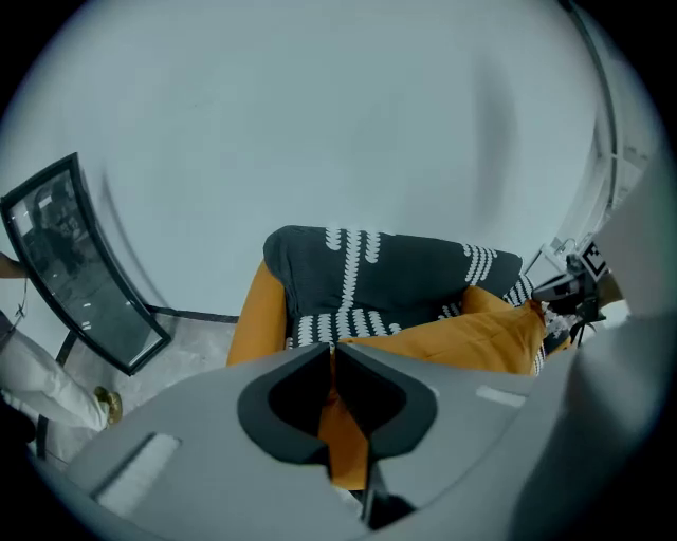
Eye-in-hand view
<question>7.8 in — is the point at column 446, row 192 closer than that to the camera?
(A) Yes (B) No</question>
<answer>(B)</answer>
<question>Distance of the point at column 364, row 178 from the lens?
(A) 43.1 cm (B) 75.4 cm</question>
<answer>(A)</answer>
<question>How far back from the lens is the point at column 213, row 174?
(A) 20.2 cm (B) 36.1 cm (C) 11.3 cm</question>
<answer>(B)</answer>
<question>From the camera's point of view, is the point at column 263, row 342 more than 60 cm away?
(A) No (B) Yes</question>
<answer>(A)</answer>
